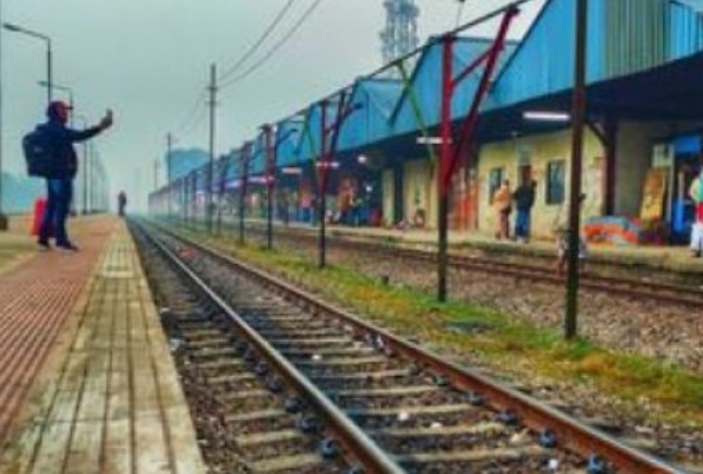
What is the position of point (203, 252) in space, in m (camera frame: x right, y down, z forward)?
(-4.26, 0.43, 30.01)

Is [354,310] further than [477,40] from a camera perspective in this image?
No

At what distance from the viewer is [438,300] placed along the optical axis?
49.8 ft

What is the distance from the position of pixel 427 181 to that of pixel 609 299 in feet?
98.7

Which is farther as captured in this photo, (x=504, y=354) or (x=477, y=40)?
(x=477, y=40)

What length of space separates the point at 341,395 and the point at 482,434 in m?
1.60

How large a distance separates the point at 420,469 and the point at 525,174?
29.6m

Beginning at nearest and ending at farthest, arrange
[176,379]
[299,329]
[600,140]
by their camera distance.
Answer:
[176,379], [299,329], [600,140]

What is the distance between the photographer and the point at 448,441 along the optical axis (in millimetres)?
6247

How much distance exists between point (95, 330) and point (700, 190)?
12797 millimetres

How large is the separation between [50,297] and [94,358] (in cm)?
486

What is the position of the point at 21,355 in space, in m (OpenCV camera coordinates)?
(-2.66, 0.96, 8.58)

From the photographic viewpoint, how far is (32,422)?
613 cm

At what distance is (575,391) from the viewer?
8.08 meters

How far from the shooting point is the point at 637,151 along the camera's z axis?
29.2m

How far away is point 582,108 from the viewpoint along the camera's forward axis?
11074mm

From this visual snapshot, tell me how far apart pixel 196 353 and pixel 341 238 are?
1134 inches

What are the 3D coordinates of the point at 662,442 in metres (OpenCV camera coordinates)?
(1.88, 1.25, 6.06)

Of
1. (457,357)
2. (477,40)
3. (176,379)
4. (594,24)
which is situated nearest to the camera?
(176,379)

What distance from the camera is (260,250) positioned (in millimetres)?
30433

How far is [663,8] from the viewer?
2046cm

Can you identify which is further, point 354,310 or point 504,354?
point 354,310

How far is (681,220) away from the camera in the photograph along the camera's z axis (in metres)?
26.0
